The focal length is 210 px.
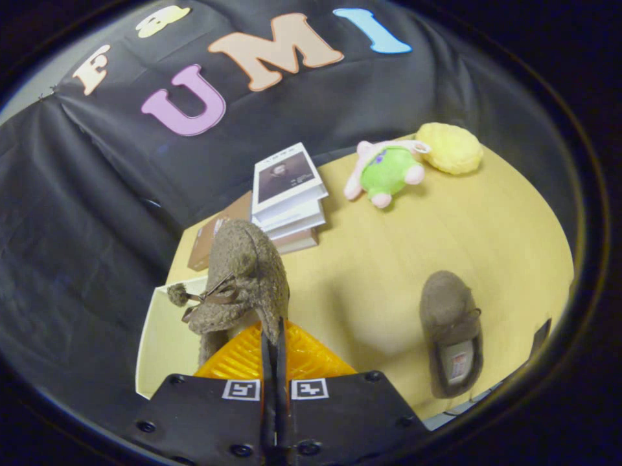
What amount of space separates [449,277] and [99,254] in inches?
39.56

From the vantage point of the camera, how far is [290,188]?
449 millimetres

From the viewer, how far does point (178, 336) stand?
0.310 m

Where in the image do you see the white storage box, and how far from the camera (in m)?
[161, 336], 0.276 m

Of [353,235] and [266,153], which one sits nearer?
[353,235]

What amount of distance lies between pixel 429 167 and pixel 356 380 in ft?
1.874

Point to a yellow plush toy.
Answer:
[451, 149]

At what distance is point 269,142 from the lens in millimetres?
734

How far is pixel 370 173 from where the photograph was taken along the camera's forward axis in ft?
1.382

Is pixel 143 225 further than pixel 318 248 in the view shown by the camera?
Yes

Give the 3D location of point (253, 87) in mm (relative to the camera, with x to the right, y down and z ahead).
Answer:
(-165, -580, 542)

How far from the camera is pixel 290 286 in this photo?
41.5 centimetres

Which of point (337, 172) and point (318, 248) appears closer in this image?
point (318, 248)

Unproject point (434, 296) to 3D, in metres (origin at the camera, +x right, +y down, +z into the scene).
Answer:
(0.177, 0.096, 0.249)

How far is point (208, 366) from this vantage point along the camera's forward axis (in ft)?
0.245

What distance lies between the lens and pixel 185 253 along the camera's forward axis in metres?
0.708

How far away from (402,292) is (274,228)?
0.286 m

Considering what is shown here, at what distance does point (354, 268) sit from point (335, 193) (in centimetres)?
26.0

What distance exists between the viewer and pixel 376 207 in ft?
1.527
